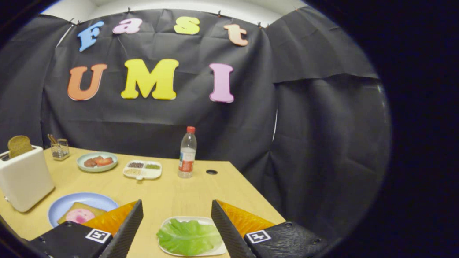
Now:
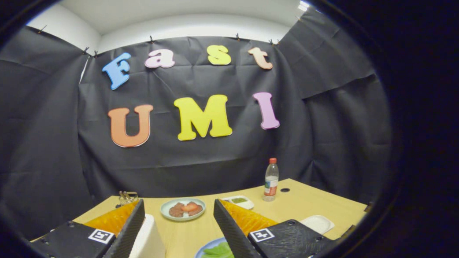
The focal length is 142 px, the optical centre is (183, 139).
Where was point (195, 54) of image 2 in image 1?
[163, 23]
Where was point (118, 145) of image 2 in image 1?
[71, 98]
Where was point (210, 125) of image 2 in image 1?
[153, 87]
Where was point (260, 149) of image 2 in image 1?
[203, 121]
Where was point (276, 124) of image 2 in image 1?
[229, 98]
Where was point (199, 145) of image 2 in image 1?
[139, 105]
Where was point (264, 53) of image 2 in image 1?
[243, 31]
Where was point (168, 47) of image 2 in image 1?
[140, 16]
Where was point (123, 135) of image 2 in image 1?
[76, 90]
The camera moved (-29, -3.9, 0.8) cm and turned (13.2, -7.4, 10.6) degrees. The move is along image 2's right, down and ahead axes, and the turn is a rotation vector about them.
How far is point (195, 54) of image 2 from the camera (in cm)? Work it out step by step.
In image 1: (163, 23)
Lens distortion: too large to triangulate
Estimated depth ≈ 87.2 cm
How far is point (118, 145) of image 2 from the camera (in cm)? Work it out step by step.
In image 1: (71, 98)
Lens distortion: too large to triangulate
Estimated depth ≈ 83.8 cm
